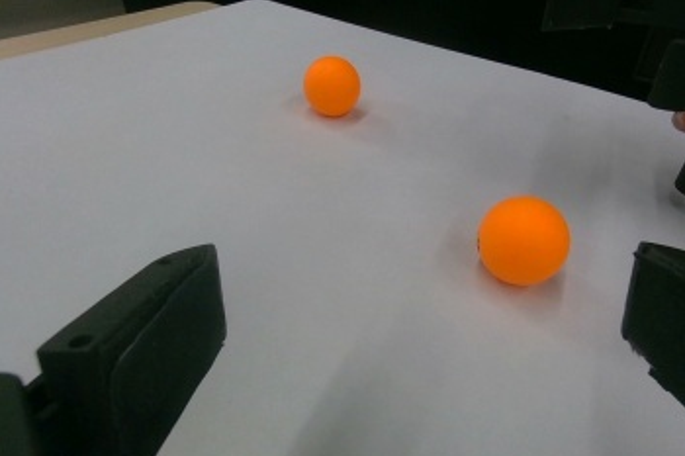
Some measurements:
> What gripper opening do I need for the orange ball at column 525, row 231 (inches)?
1.5 in.
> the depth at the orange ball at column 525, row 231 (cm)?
17.7 cm.
